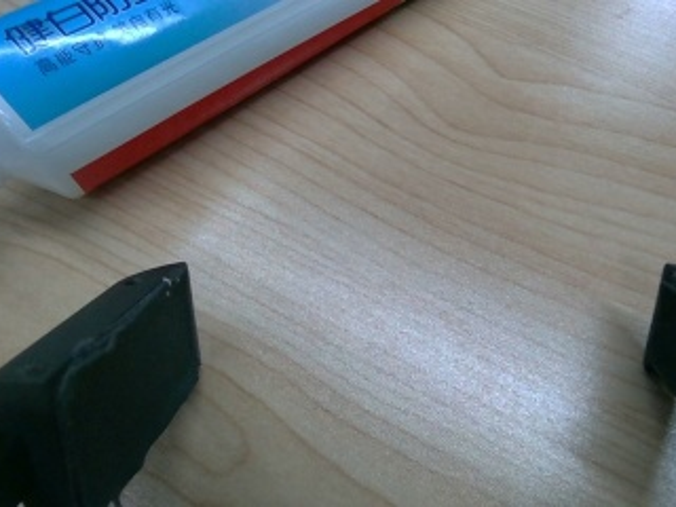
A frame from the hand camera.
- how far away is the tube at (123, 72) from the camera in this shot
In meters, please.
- Around 0.101 meters.
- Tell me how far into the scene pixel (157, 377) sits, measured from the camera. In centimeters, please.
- Around 7.4 centimeters.
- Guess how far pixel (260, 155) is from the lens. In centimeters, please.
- Around 12.4 centimeters.
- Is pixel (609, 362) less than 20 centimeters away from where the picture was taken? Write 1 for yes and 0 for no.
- 1
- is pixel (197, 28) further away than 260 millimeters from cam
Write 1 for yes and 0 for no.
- 0
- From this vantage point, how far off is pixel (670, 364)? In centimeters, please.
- Around 7.3 centimeters.
